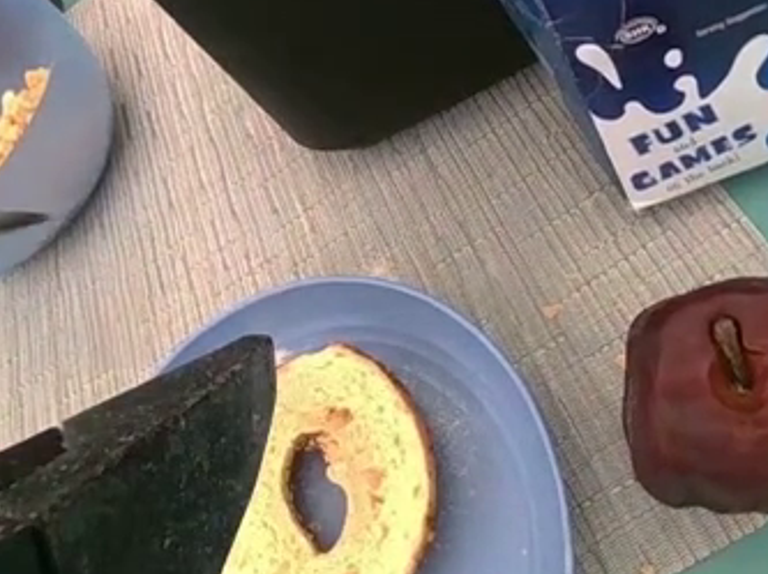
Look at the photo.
tool tip to the dark red fruit at pixel (732, 399), distance please
83 mm
Give the up/down error between the gripper's forward axis and the plate at pixel (506, 505), measured in the wrist camera view.
109 mm down
Quick check: fingertips to the plate at pixel (506, 505), along the approach axis, how far?
96 mm
